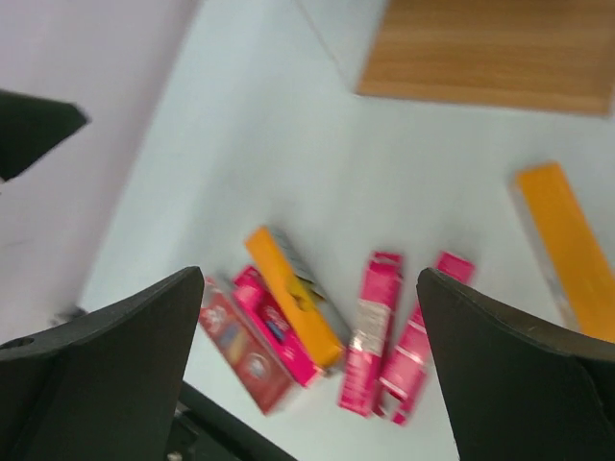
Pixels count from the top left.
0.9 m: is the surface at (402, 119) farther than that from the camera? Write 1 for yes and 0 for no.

0

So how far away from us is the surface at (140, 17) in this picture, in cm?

Approx. 69.5 cm.

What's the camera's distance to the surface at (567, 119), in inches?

Approx. 15.9 in.

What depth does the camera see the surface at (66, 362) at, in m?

Approx. 0.068 m.

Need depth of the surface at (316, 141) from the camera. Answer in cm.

Approx. 54.3 cm.

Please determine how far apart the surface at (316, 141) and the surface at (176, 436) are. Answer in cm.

Approx. 46.6 cm.

